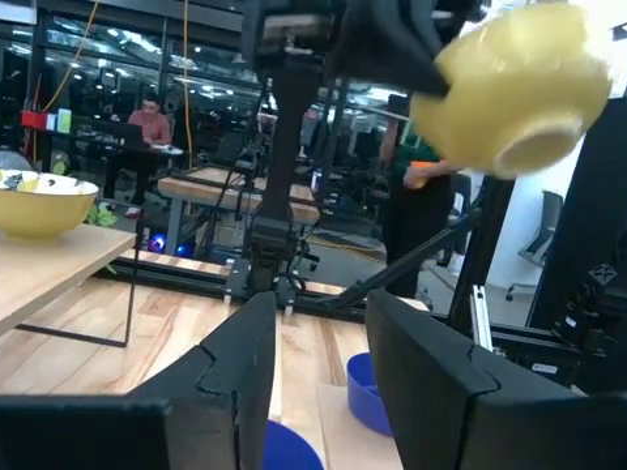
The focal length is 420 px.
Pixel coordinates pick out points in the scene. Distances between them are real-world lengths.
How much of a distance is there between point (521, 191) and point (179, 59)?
10.778ft

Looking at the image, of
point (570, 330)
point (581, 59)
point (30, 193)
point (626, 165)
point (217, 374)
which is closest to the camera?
point (217, 374)

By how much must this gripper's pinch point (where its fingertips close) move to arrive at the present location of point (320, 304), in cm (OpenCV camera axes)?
(0.9, 10.8, 67.1)

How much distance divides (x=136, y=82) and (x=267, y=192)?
3.72 meters

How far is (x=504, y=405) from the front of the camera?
0.180 ft

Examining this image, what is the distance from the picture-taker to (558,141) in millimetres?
255

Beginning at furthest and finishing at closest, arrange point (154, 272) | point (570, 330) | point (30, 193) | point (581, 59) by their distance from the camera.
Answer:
1. point (570, 330)
2. point (154, 272)
3. point (30, 193)
4. point (581, 59)

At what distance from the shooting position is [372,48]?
0.905 feet

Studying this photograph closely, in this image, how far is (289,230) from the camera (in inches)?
28.03

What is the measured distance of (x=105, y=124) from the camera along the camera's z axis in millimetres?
3508

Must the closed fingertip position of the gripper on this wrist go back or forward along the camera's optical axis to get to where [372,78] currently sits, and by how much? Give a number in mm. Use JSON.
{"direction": "forward", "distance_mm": 172}

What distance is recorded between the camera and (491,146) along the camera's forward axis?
257 millimetres

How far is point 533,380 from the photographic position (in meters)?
0.07

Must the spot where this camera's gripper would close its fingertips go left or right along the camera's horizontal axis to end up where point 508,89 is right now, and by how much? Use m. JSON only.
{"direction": "right", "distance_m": 0.104}

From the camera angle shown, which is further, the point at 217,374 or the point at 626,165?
the point at 626,165

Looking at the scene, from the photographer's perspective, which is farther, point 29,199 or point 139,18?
point 139,18

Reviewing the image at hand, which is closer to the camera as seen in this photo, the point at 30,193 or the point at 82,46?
the point at 30,193

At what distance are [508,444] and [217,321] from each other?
2.124 feet

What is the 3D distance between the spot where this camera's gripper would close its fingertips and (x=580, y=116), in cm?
22.1

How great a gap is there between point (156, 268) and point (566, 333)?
0.82m

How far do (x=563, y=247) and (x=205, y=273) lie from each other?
2.66m

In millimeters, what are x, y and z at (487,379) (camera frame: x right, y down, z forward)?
(26, 22, 64)

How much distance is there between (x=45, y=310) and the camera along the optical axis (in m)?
0.58

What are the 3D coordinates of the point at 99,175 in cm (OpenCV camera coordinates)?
(-185.7, -51.7, 355.3)

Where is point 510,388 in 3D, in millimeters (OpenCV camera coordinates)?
(28, 22, 62)

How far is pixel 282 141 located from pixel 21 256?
397 mm

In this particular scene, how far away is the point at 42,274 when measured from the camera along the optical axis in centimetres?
32.8
